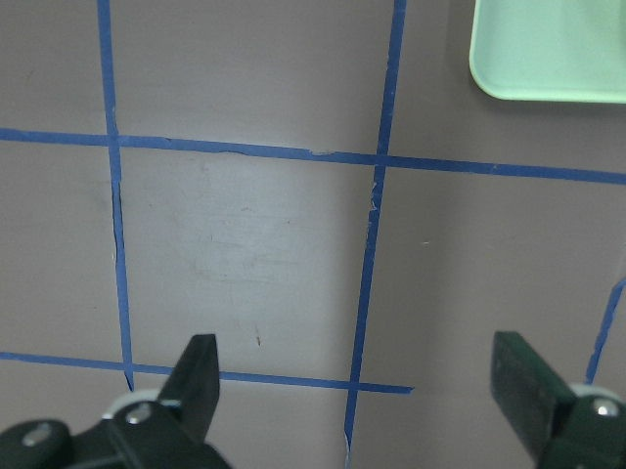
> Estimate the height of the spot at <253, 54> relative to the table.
Its height is 0.0 cm.
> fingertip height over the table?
The drop is 26.6 cm.
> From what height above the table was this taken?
The camera is at 40.6 cm.
